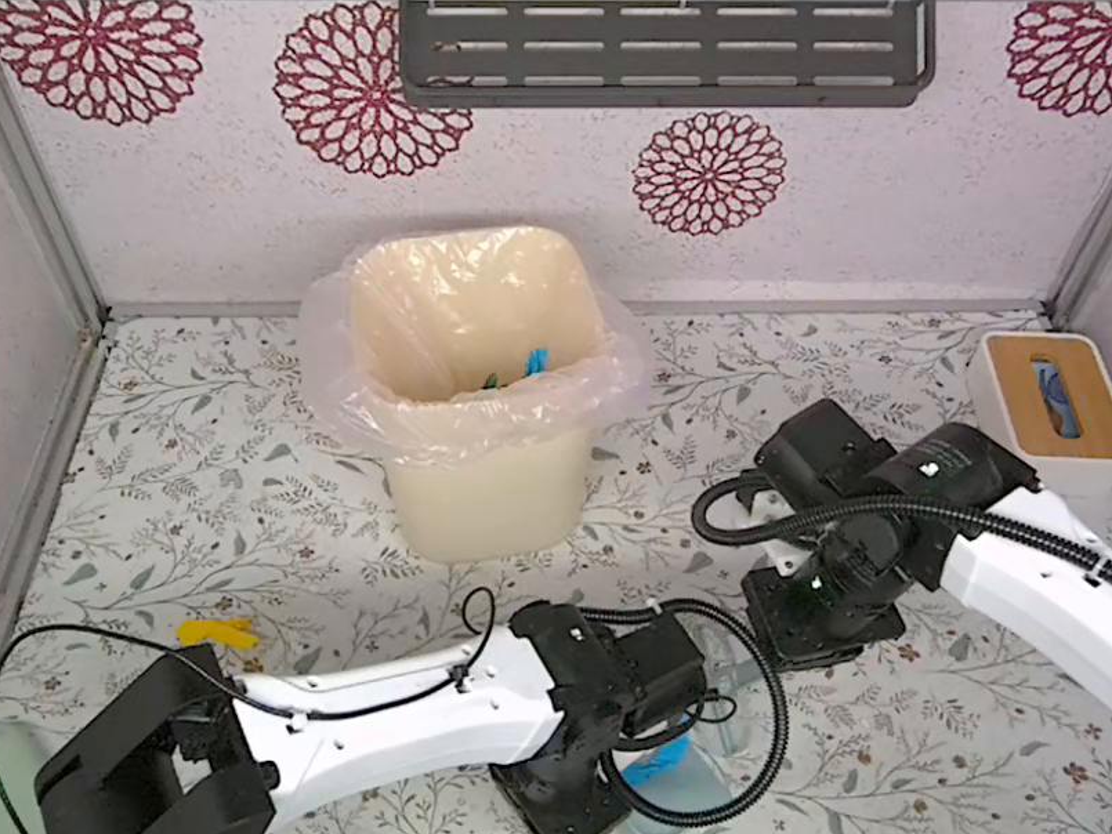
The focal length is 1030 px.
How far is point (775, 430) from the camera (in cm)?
64.8
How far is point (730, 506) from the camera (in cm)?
106.6
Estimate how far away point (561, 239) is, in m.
0.93
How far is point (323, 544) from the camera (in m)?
1.03
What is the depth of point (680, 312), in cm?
125.3
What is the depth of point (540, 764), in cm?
66.2
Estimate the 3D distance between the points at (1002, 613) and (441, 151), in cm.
77.8
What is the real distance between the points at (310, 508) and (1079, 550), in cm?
74.6
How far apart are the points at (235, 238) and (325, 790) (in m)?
0.83
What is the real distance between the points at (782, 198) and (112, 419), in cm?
79.1
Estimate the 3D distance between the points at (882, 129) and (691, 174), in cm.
20.6
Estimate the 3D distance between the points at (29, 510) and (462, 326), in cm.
53.7
